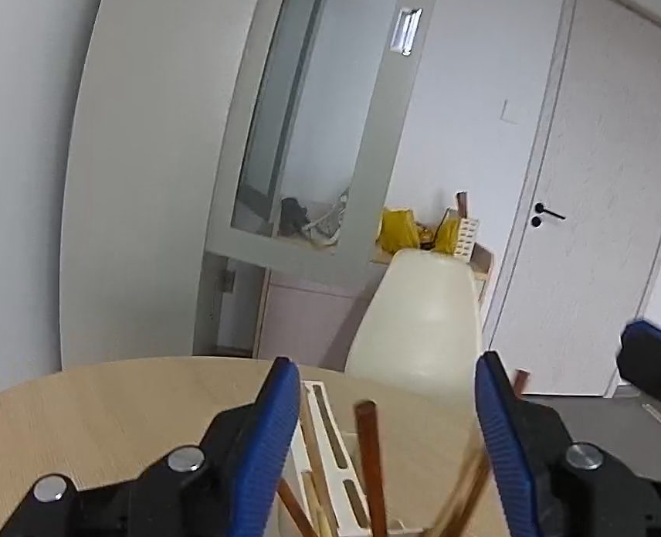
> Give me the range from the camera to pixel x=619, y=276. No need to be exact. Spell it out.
Two thousand three hundred twenty-nine millimetres
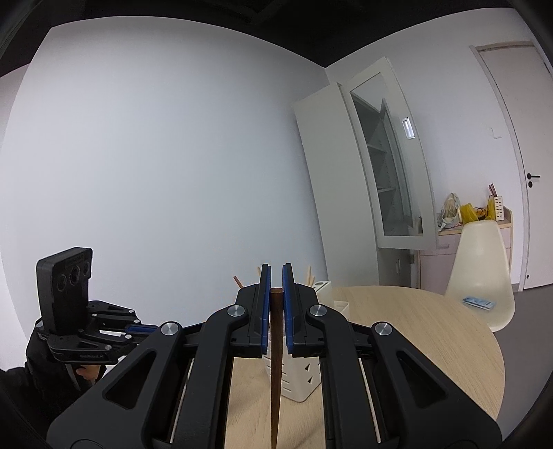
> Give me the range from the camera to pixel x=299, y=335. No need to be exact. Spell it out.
Sixty-six millimetres
